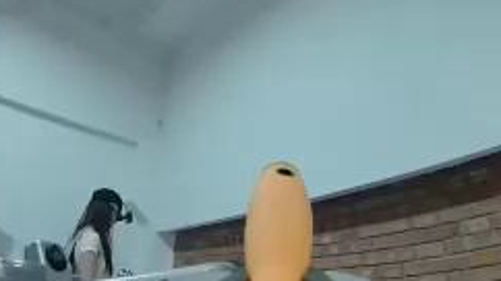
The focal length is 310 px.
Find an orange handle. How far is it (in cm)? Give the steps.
Position in the image: (278, 232)
Opposite edges: (246, 258), (309, 261)
Size in pixels = √((309 - 246)² + (261 - 258)²) = 63 px
True size ≈ 2.2 cm
Distance from the camera = focal length × true size / size in pixels = 310 × 2.2 / 63 = 10.8 cm
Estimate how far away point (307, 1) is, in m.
1.872
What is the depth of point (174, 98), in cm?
272.1
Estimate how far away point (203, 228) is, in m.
2.079
